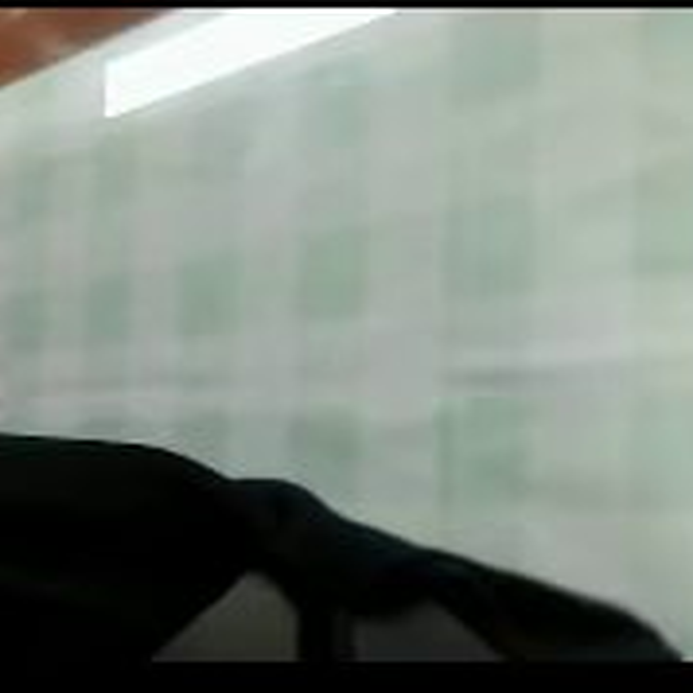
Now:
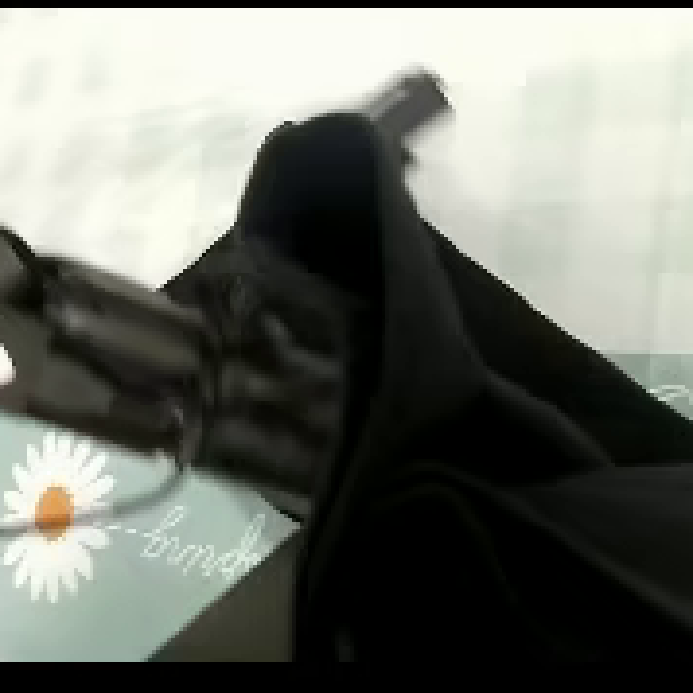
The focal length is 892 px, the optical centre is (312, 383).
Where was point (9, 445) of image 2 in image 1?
out of view
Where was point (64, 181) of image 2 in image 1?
out of view
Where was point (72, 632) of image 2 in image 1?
out of view
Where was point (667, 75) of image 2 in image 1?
[438, 427]
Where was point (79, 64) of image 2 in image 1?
out of view
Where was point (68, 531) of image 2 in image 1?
out of view
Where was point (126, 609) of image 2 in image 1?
out of view
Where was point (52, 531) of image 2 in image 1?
out of view
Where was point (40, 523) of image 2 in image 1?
out of view
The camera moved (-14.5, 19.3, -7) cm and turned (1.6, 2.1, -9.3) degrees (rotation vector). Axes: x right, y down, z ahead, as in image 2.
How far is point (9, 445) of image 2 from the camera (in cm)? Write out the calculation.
In image 1: out of view, so can't triangulate
Depth ≈ 68.1 cm
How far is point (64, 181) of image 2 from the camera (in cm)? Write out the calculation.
In image 1: out of view, so can't triangulate
Depth ≈ 71.8 cm
